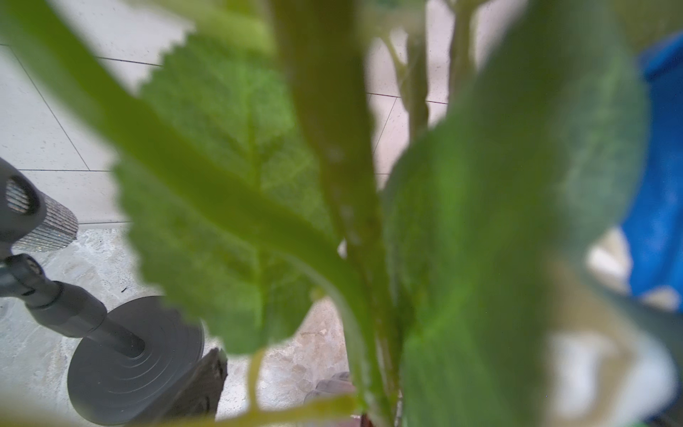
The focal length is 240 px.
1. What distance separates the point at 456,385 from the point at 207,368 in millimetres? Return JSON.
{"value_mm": 78}
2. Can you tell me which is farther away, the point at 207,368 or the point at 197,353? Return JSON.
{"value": "point at 197,353"}
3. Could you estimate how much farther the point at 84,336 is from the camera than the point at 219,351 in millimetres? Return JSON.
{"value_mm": 73}
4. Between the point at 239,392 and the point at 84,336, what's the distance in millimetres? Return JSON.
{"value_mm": 149}
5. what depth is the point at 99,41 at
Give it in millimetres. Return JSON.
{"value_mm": 201}
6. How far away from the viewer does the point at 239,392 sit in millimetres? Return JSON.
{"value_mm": 252}
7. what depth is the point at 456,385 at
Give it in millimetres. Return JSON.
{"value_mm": 65}
